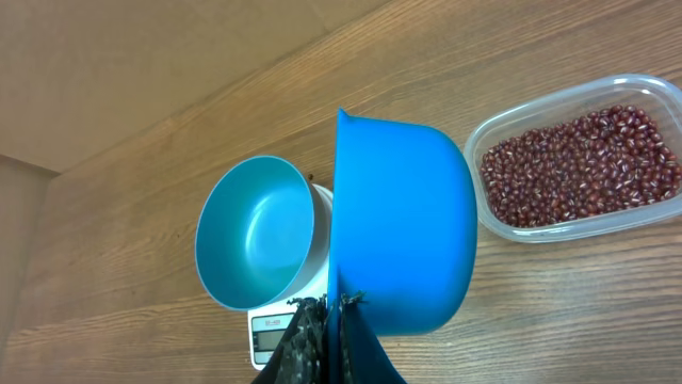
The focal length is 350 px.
I want to know how far the red-brown beans @ [581, 165] is from the camera. Answer in a sentence. The camera sees the red-brown beans @ [581, 165] at a depth of 28.6 cm.
Would you say the scoop @ [410, 224] is behind the bowl @ [261, 229], depth-wise, from the camera's view? True or false? False
Say which is nearer to the lens: the spot at pixel [289, 210] or the spot at pixel [182, 222]. Answer in a sentence. Between the spot at pixel [289, 210] and the spot at pixel [182, 222], the lens is nearest to the spot at pixel [289, 210].
How far from the camera would you say the spot at pixel [211, 180] is? Answer in a sentence. The photo places the spot at pixel [211, 180] at a depth of 58.1 cm.
How far away from the viewer does the spot at pixel [128, 159] sit? Answer in a sentence. In this image, the depth of the spot at pixel [128, 159] is roughly 73.5 cm.
Check: the spot at pixel [444, 200] nearer than 5 cm to camera? True or false? False
depth of the spot at pixel [493, 289]
Answer in a sentence. The range from the camera to the spot at pixel [493, 289] is 33.1 cm.
